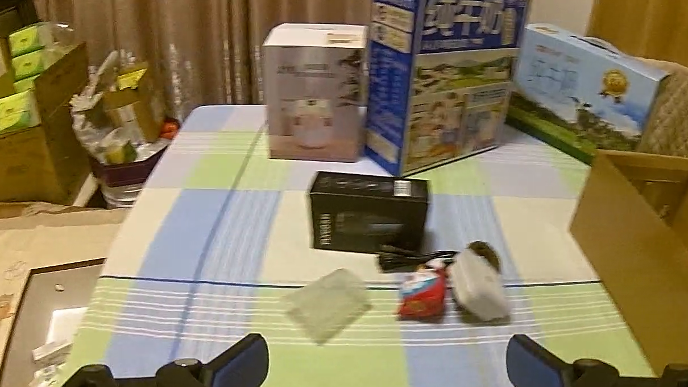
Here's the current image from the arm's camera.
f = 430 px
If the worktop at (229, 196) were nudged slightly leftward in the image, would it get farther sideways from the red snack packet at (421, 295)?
yes

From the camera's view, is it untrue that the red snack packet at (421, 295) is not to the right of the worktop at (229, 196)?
yes

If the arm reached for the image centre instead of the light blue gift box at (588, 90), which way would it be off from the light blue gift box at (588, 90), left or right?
left

